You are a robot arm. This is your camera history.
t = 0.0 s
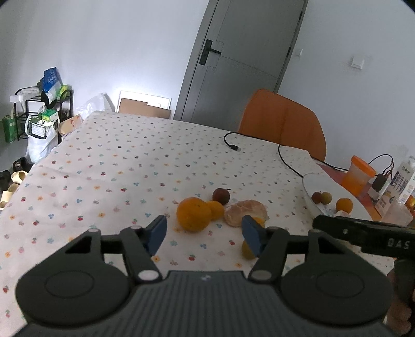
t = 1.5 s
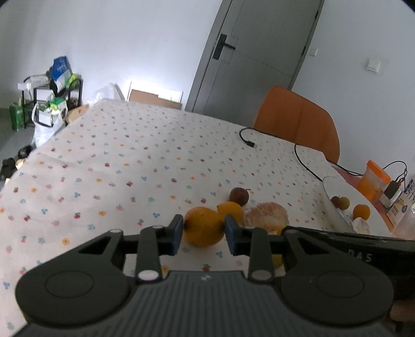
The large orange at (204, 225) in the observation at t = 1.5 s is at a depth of 14.0 cm.
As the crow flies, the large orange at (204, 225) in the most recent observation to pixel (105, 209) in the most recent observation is 10.3 cm.
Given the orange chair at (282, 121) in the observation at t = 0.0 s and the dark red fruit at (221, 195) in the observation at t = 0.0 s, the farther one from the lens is the orange chair.
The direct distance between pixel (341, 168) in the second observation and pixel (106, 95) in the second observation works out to 156.3 cm.
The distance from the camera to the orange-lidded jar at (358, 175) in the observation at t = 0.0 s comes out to 45.7 cm.
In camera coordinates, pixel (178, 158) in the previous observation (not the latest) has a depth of 34.8 cm.
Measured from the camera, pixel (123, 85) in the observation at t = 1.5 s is 144.7 cm away.
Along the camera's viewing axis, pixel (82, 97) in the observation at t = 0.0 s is 139.9 cm out.
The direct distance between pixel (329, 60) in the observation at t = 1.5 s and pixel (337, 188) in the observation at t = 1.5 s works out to 139.1 cm.
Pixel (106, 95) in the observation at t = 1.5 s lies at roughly 126.7 cm from the camera.
